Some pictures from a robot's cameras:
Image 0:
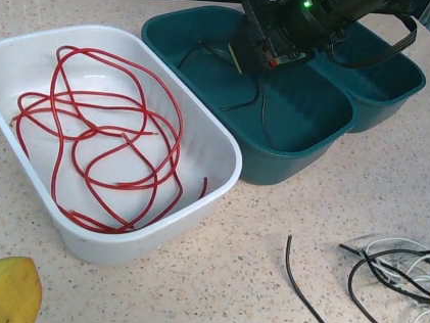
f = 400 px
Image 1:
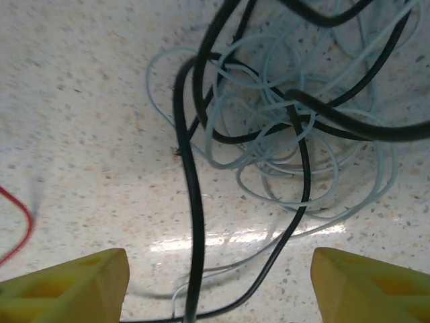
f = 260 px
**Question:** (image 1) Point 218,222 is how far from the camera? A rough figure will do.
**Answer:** 6 in

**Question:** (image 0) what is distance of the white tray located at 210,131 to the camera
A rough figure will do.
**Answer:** 15 in

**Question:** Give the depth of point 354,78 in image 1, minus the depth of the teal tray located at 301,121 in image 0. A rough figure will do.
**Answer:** -15 in

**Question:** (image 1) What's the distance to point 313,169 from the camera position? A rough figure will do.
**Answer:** 5 in

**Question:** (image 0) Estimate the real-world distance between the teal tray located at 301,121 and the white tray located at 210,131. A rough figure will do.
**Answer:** 6 in

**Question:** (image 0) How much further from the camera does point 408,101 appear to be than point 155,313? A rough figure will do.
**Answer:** 11 in

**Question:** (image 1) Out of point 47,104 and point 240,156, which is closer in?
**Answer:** point 240,156

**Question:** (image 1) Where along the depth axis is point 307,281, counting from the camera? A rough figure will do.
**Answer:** 6 in

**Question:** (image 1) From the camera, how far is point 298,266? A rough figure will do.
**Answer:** 6 in

